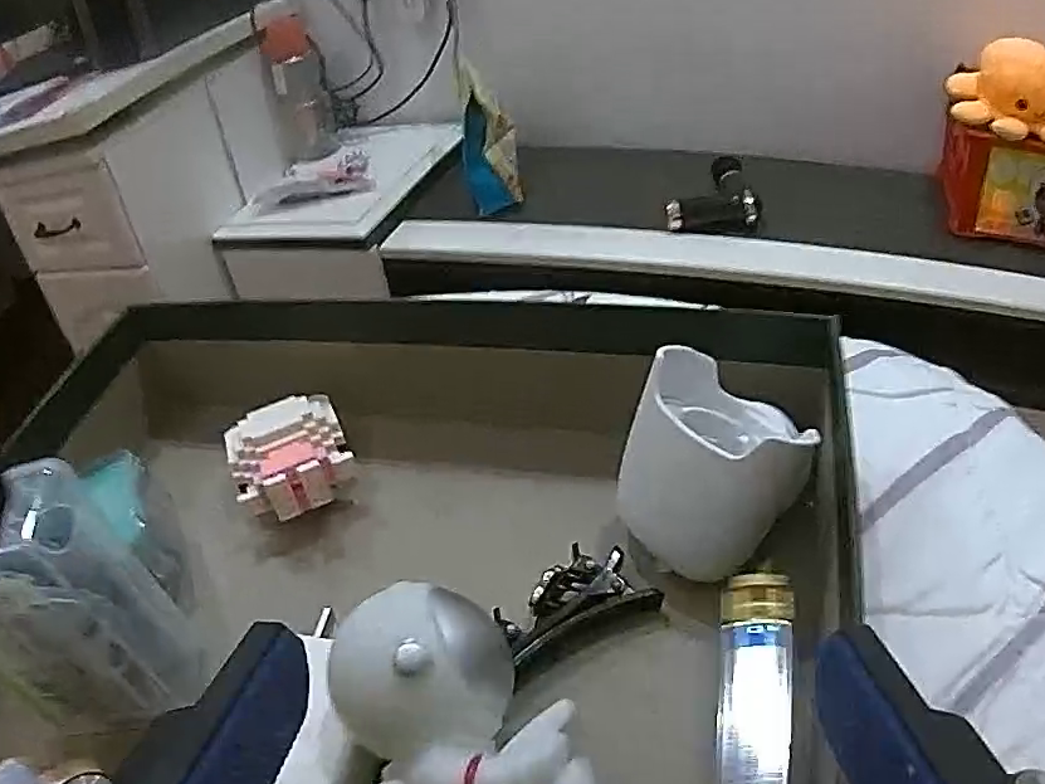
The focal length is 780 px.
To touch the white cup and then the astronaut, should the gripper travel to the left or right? left
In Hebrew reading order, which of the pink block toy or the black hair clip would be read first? the black hair clip
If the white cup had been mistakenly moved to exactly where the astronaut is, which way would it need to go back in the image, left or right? right
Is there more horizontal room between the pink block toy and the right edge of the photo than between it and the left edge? yes
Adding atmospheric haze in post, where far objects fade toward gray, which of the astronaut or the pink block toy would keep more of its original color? the astronaut
